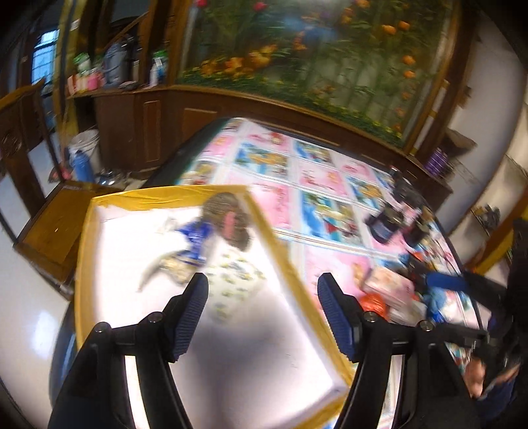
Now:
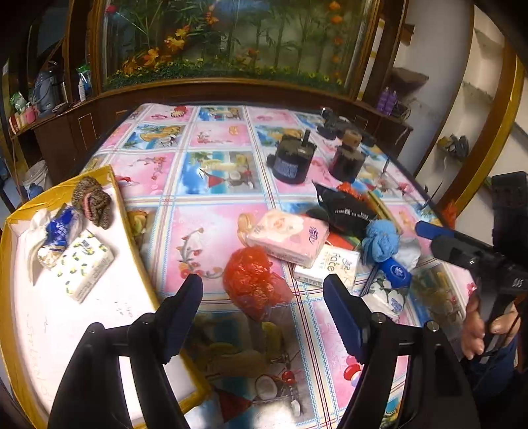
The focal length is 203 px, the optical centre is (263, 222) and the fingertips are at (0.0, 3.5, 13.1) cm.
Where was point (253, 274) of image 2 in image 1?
[377, 310]
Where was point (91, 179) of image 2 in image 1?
[233, 197]
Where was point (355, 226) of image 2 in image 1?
[424, 287]
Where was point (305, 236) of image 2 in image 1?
[403, 290]
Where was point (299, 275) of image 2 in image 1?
[393, 315]
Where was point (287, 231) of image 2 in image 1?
[393, 285]
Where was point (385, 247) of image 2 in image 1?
[440, 304]
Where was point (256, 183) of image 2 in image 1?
[360, 238]
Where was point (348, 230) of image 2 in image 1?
[419, 288]
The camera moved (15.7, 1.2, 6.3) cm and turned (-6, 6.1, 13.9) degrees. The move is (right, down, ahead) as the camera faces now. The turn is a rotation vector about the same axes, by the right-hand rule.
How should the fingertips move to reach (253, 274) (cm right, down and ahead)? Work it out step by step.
Same point in image 1: (377, 310)
Lens distortion: too large to triangulate
Estimated depth ≈ 17.9 cm
Right of the camera = (x − centre x) × depth / focal length = (253 − 263) × 17.9 / 203 = -0.9 cm
Down from the camera = (y − centre y) × depth / focal length = (274 − 222) × 17.9 / 203 = 4.6 cm
Offset = (right, down, depth) − fingertips = (-0.9, 4.6, 17.9) − (0.0, 3.5, 13.1) = (-0.9, 1.1, 4.8) cm
Would closing now pinch that exact spot? no
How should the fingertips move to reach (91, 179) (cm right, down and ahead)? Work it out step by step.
Same point in image 1: (233, 197)
Lens distortion: too large to triangulate
Estimated depth ≈ 19.5 cm
Right of the camera ≈ -23.1 cm
Down from the camera ≈ -5.7 cm
Offset = (right, down, depth) − fingertips = (-23.1, -5.7, 19.5) − (0.0, 3.5, 13.1) = (-23.1, -9.2, 6.4) cm
Would closing now pinch that exact spot? no
